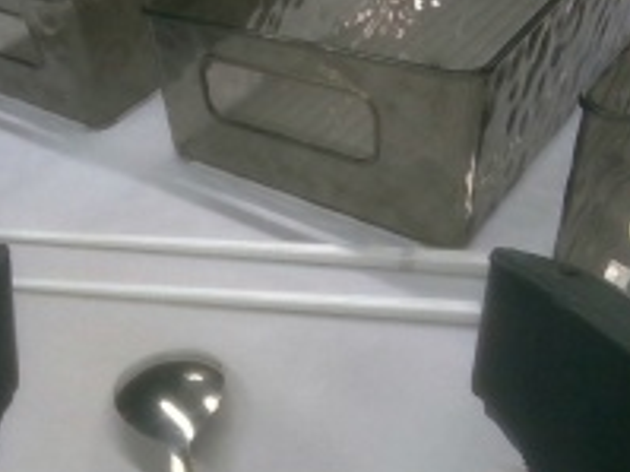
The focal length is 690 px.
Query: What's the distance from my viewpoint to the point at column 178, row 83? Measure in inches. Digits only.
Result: 12.0
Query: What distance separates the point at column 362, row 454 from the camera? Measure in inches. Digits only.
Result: 8.3
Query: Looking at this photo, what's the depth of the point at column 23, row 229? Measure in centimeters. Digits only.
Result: 30.0
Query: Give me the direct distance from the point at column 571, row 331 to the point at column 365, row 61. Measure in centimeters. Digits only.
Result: 17.0
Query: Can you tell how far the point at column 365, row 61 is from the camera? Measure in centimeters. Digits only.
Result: 24.1
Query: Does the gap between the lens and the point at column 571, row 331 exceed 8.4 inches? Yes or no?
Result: No
